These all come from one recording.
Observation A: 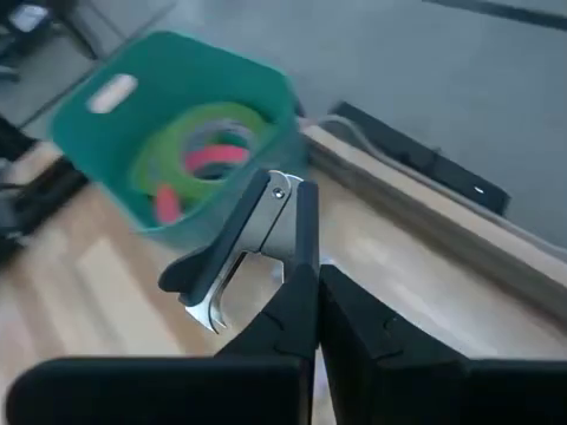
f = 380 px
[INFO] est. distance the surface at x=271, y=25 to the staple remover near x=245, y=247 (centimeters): 235.1
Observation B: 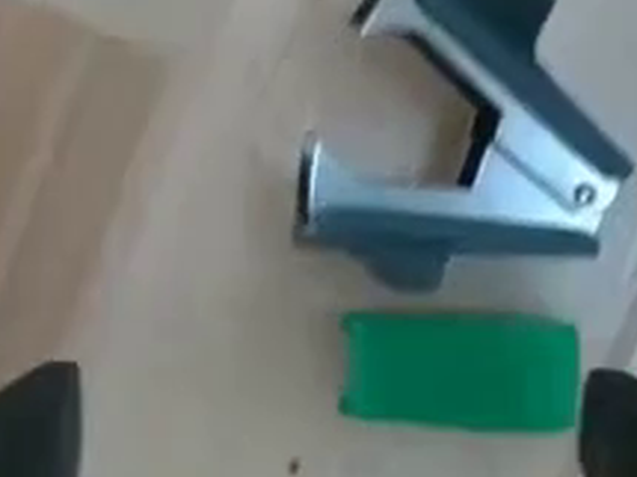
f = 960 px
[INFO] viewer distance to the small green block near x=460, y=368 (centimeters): 15.2
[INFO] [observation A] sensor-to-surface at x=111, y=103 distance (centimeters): 45.9
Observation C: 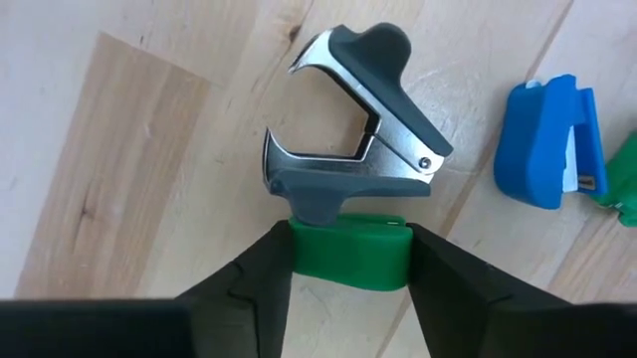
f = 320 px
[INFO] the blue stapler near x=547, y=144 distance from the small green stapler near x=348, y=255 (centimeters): 6.7
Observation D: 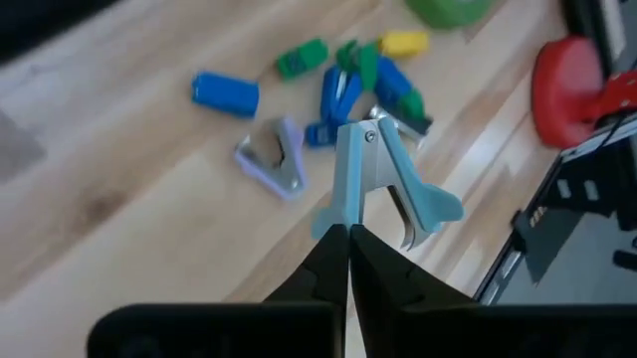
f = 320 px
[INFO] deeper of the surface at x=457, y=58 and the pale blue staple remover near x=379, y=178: surface at x=457, y=58
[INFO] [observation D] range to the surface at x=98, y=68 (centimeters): 17.3
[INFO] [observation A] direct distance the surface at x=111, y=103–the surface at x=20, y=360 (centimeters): 30.9
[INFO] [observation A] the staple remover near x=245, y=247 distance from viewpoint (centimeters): 12.7
